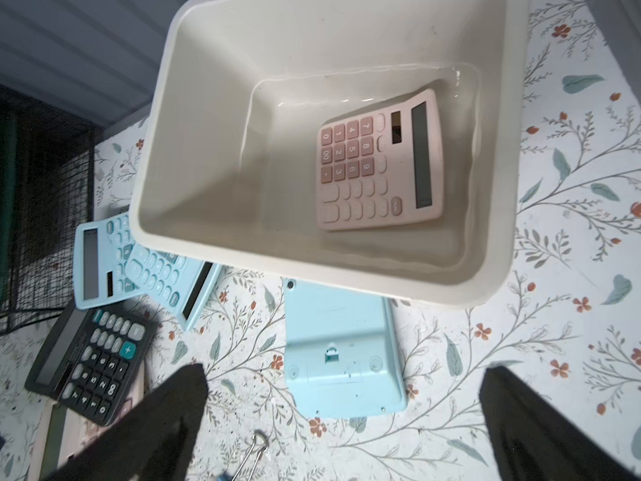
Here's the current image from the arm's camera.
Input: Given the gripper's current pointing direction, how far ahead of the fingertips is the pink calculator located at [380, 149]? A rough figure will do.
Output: Approximately 0.25 meters.
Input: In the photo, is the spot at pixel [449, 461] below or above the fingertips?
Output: Below.
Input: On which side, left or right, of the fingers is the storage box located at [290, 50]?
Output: Left.
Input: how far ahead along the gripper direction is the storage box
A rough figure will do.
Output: Approximately 0.27 meters.
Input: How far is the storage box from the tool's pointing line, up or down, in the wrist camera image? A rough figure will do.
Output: Up by 0.09 meters.
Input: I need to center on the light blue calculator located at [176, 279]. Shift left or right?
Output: Left.
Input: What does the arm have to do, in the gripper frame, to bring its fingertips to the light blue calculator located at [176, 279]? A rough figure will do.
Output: Left by 0.22 meters, then down by 0.16 meters, then forward by 0.24 meters.
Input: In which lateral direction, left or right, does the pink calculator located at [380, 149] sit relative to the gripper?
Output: Right.
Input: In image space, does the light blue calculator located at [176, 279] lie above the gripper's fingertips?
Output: Yes.
